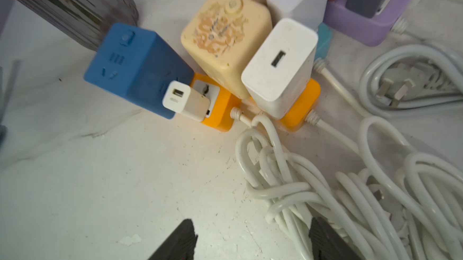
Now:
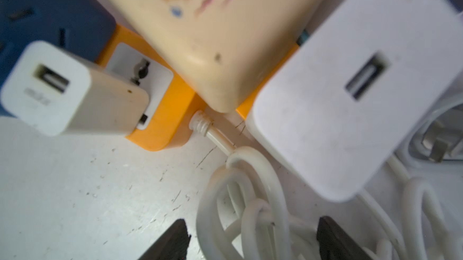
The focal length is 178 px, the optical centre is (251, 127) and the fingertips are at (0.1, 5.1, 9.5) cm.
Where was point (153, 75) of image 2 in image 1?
[211, 91]
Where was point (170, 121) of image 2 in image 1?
[220, 111]
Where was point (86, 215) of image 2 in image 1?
[183, 176]
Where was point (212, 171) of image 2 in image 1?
[242, 133]
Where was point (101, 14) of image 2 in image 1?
[189, 69]
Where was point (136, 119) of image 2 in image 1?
[205, 112]
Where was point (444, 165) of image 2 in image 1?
[412, 112]
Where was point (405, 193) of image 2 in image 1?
[360, 125]
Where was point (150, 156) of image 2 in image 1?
[212, 139]
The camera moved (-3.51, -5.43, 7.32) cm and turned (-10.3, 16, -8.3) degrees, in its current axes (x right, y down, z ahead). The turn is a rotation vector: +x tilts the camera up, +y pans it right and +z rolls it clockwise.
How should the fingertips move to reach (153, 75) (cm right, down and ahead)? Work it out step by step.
In image 1: (211, 91)
Lens distortion: small
Without the rotation = (211, 91) rotated by (10.3, -16, 8.3) degrees = (159, 39)
Parallax in y = 39 − 75 = -36 px
Pixels from centre = 39 − 127 = -88 px
Depth = (focal length × move down − pixels from centre × move ahead) / parallax = (178 × (-5.43) − (-88) × 7.32) / (-36) = (-966.54 − (-644.16)) / (-36) = -322.38 / (-36) = 9.0 cm
Right of the camera ≈ -4.9 cm
Down from the camera ≈ -2.4 cm
Offset = (right, down, depth) − fingertips = (-4.9, -2.4, 9.0) − (0.1, 5.1, 9.5) = (-5.0, -7.5, -0.5) cm
Between the fingers? no
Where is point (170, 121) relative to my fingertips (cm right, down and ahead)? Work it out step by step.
In image 1: (220, 111)
Lens distortion: small
Without the rotation = (220, 111) rotated by (10.3, -16, 8.3) degrees = (168, 66)
Parallax in y = 66 − 121 = -55 px
Pixels from centre = 66 − 127 = -61 px
Depth = (focal length × move down − pixels from centre × move ahead) / parallax = (178 × (-5.43) − (-61) × 7.32) / (-55) = (-966.54 − (-446.52)) / (-55) = -520.02 / (-55) = 9.5 cm
Right of the camera = (x − centre x) × depth / focal length = (170 − 251) × 9.5 / 178 = -4.3 cm
Down from the camera = (y − centre y) × depth / focal length = (121 − 127) × 9.5 / 178 = -0.3 cm
Offset = (right, down, depth) − fingertips = (-4.3, -0.3, 9.5) − (0.1, 5.1, 9.5) = (-4.4, -5.4, 0.0) cm
Between the fingers? no
